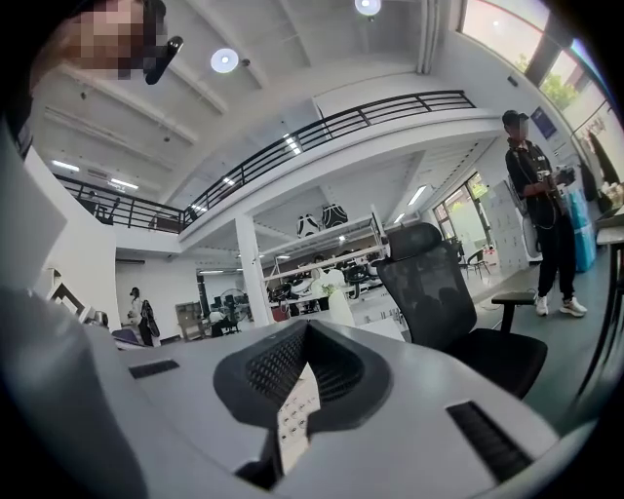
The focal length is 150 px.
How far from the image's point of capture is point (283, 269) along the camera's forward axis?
7.478 metres

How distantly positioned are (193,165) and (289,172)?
404.5 cm

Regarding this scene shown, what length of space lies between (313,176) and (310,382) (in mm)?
2168

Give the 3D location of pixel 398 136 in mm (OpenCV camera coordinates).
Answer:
(1229, -1554, 1584)

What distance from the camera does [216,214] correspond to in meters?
2.630

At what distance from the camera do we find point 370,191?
3170 mm

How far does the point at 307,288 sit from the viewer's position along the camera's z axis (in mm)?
2115

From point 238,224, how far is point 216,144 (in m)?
3.050

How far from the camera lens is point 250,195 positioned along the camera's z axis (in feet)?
7.778

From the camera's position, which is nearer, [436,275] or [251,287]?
[436,275]

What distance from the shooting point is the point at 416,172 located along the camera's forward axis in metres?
2.309

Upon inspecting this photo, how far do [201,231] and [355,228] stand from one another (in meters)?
3.211

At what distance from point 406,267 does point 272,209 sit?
114.33 inches

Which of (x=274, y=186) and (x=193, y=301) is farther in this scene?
(x=193, y=301)

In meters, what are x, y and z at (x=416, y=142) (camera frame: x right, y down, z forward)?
(1.463, -1.447, 1.499)

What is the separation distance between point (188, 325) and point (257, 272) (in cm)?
380.1

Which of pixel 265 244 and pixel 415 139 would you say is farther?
pixel 265 244

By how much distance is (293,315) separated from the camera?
113.16 inches

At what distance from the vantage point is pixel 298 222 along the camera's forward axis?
2262mm

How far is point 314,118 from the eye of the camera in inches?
161.34

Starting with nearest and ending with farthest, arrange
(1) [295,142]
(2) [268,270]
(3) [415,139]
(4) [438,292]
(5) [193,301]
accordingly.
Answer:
(4) [438,292] < (3) [415,139] < (1) [295,142] < (5) [193,301] < (2) [268,270]

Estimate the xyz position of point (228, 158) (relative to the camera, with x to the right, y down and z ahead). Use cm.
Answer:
(-329.6, -359.7, 492.0)

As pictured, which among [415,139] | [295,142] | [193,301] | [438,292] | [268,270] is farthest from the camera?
[268,270]
